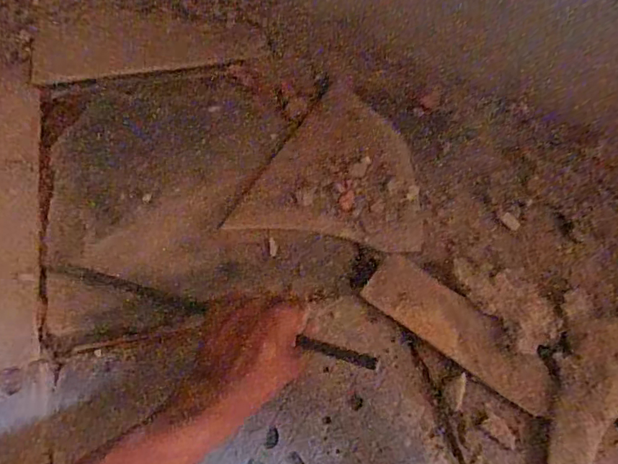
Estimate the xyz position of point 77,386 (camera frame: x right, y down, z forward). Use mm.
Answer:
(-239, 160, 492)

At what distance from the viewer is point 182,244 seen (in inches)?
22.52

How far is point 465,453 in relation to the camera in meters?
0.483

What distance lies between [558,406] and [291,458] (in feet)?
0.903

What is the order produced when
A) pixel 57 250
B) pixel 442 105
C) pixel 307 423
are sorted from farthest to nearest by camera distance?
pixel 442 105 → pixel 57 250 → pixel 307 423

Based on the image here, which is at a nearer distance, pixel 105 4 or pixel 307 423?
pixel 307 423

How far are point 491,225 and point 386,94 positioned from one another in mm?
242

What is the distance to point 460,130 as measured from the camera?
26.54 inches

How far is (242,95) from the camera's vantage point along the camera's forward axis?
0.693 metres

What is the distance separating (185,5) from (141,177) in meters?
0.319

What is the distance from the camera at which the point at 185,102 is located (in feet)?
2.262

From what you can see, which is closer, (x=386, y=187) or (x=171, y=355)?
(x=171, y=355)

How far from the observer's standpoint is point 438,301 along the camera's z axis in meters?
0.543

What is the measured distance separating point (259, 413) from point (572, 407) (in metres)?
0.316

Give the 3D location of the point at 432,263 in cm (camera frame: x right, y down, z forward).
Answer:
(14.7, 3.8, 56.8)

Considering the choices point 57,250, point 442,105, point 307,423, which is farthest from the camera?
point 442,105

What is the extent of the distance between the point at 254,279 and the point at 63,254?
0.224 meters

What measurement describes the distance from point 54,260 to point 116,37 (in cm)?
37.4

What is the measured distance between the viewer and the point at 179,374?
506 mm

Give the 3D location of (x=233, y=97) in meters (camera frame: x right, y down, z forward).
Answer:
(-0.109, -0.195, 0.692)

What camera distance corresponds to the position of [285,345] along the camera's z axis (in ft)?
1.712

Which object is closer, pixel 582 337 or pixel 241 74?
pixel 582 337

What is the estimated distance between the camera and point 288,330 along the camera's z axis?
1.738 ft
